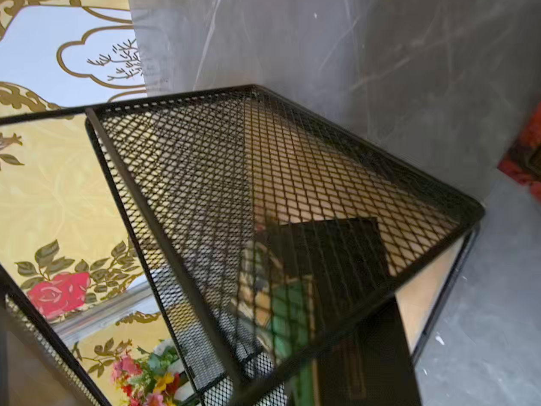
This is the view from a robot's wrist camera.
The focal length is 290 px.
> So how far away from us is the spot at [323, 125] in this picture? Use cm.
14.8 cm
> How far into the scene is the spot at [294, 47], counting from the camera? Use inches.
6.1 in
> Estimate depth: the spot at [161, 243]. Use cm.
8.5 cm
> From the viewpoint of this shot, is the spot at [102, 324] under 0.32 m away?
no
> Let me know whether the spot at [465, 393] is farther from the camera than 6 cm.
yes
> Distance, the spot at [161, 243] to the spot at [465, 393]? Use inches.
6.1 in
